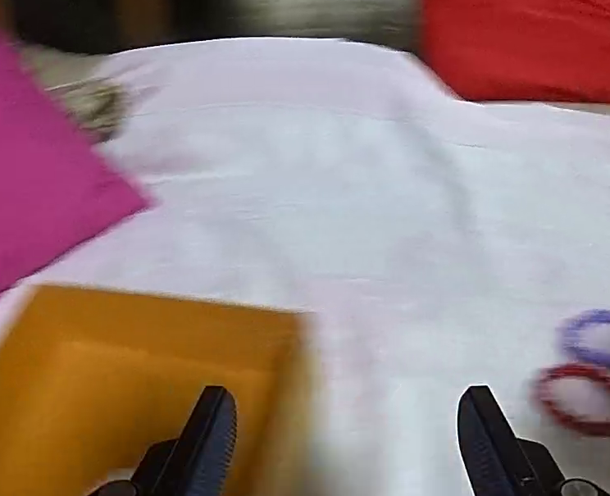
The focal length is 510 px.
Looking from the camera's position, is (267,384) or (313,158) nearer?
(267,384)

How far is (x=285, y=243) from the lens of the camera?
42.1 centimetres

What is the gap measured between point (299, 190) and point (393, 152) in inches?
4.40

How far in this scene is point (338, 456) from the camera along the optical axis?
26.3 cm

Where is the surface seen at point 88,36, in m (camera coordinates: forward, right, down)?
(0.847, -0.420, -0.407)

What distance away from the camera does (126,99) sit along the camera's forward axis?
0.590m

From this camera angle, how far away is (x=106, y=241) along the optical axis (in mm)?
464

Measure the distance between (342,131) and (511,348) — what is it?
0.329 meters

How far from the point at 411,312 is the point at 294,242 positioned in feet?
0.413

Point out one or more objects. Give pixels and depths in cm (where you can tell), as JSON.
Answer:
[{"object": "purple ring bangle", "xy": [607, 339]}, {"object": "orange open box", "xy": [98, 403], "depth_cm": 29.9}, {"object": "dark red ring bangle", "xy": [586, 401]}, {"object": "pale pink cloth", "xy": [426, 198], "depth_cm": 45.2}]

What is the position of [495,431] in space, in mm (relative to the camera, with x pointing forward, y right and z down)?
(93, 39, 37)

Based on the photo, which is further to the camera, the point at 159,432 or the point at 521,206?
the point at 521,206

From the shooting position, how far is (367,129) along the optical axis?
0.548 meters

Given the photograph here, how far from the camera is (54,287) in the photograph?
305 millimetres

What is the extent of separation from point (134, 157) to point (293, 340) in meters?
0.423

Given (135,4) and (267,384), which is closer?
(267,384)

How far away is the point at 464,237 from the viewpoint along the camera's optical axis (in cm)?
40.0

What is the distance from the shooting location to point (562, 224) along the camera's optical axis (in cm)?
40.1
